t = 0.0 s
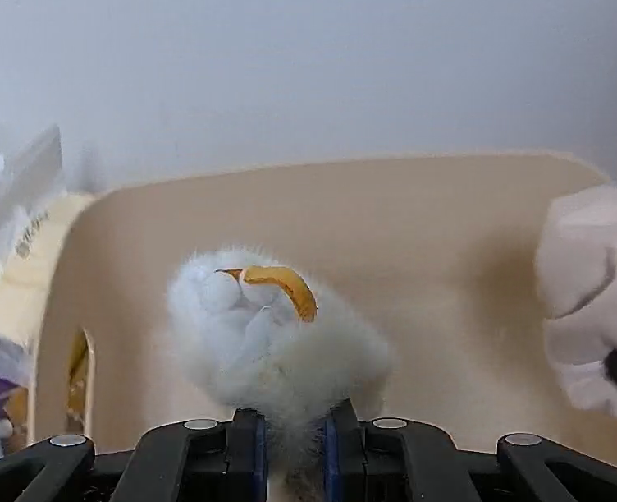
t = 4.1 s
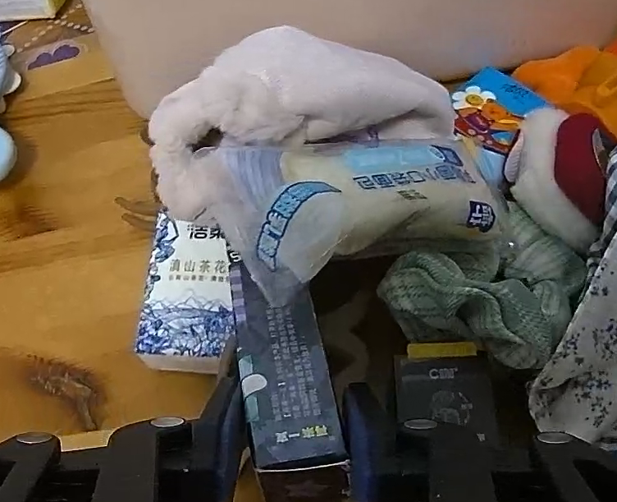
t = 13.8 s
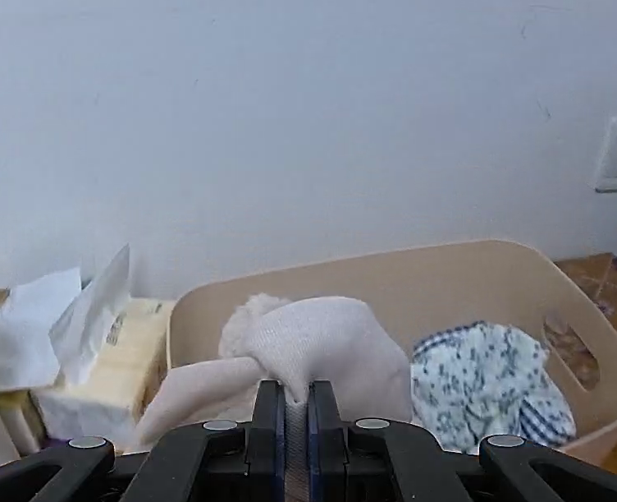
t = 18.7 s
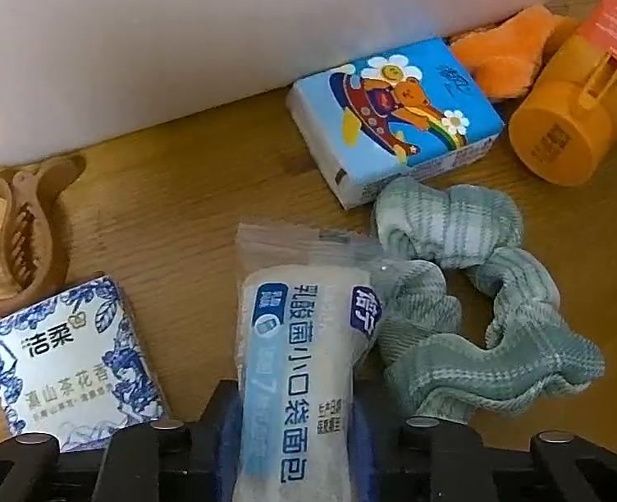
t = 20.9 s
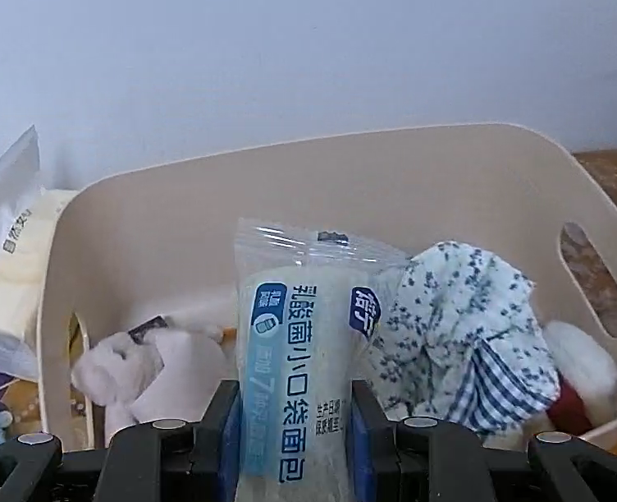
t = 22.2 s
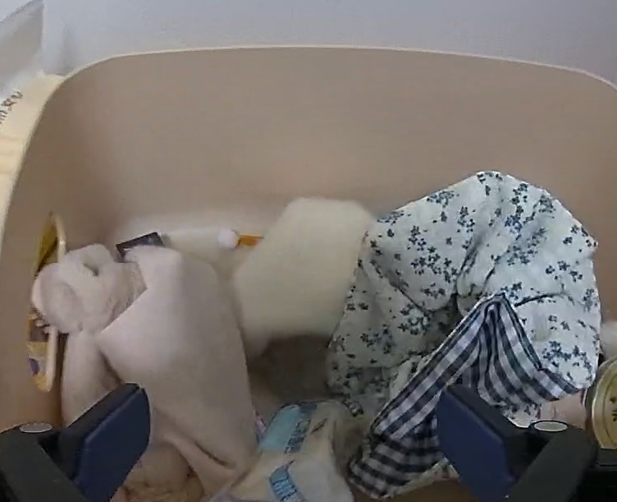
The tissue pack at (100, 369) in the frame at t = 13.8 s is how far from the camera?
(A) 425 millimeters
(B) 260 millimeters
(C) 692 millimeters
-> A
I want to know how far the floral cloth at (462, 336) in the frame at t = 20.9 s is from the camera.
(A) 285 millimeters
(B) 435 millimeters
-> A
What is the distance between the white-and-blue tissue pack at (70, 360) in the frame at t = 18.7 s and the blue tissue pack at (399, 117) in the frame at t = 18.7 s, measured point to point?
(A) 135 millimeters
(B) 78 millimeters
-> A
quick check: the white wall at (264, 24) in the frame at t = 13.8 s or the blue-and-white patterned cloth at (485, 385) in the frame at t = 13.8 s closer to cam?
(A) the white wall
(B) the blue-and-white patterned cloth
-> B
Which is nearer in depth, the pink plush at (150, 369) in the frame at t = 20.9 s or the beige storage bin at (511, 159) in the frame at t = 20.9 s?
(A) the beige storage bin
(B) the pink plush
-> B
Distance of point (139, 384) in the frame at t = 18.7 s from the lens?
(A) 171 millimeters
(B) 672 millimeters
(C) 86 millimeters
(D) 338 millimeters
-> A
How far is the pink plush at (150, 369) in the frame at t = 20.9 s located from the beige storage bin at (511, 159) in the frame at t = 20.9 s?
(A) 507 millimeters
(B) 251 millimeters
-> B
